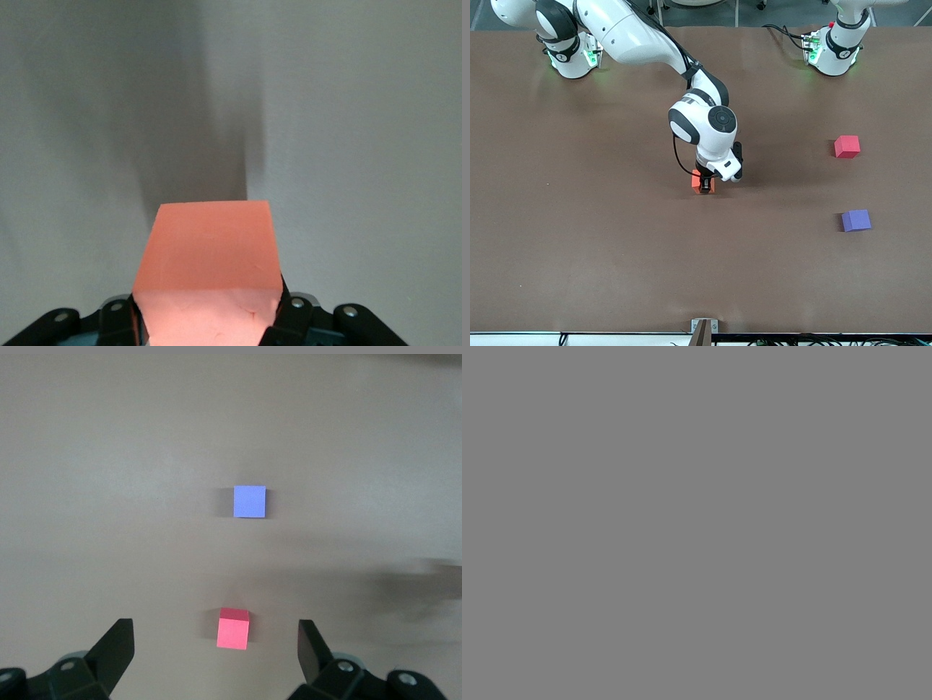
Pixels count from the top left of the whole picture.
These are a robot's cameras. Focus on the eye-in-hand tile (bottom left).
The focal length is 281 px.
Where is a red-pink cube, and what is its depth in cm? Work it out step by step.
Position in the image: (232, 628)
Endpoints: (231, 648), (235, 608)
Span in the image = sqrt((235 - 231)**2 + (648 - 608)**2) = 40 px
Actual span ~ 8.1 cm
Distance from the camera = focal length * actual span / span in the image = 281 * 8.1 / 40 = 56.9 cm
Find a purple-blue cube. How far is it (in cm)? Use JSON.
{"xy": [249, 502], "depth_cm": 53.9}
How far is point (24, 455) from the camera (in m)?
0.59
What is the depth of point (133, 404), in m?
0.58
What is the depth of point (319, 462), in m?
0.59
